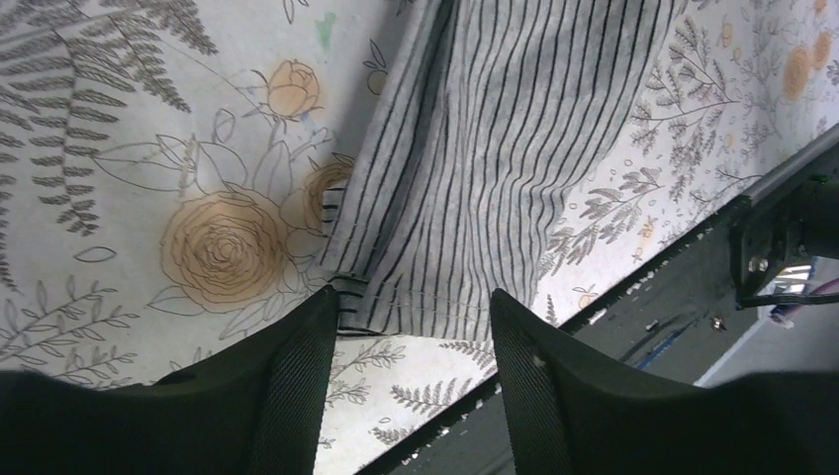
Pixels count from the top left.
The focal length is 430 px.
To grasp the striped cloth at (519,73), the jaws have to slide right.
Seen from the camera, the striped cloth at (519,73) lies at a depth of 6.6 inches.
